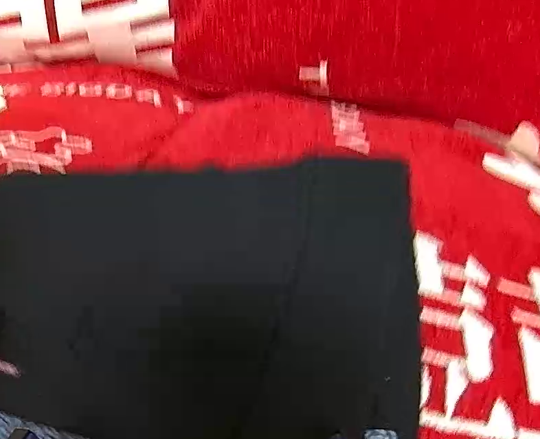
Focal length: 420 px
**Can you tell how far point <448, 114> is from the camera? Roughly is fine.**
45 cm

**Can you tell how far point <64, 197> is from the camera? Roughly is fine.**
23 cm

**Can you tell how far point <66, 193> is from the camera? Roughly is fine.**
23 cm

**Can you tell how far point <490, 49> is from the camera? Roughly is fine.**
39 cm

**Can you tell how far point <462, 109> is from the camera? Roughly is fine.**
44 cm

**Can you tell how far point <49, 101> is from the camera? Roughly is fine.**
44 cm

